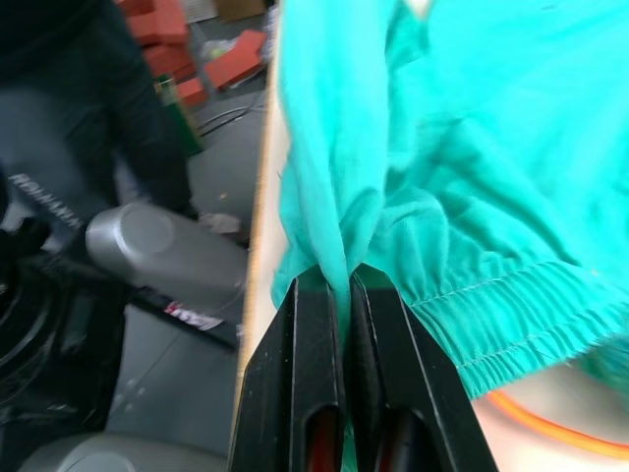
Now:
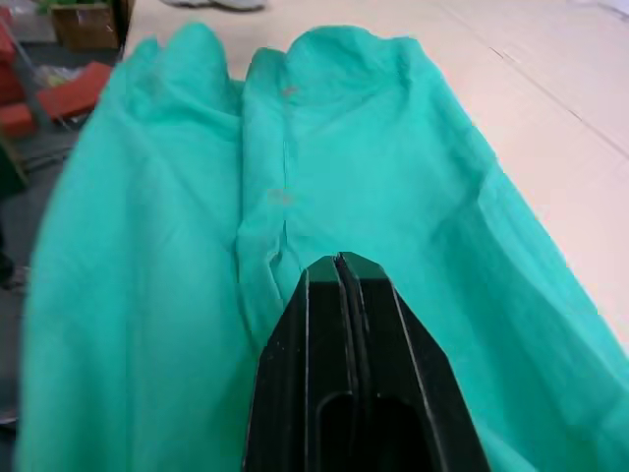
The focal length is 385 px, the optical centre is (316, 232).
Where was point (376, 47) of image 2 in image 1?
out of view
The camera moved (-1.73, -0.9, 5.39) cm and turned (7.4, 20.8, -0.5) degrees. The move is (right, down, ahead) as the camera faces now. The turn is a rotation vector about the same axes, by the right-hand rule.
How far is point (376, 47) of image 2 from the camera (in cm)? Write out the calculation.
Match in image 1: out of view, so can't triangulate
Depth ≈ 27.8 cm
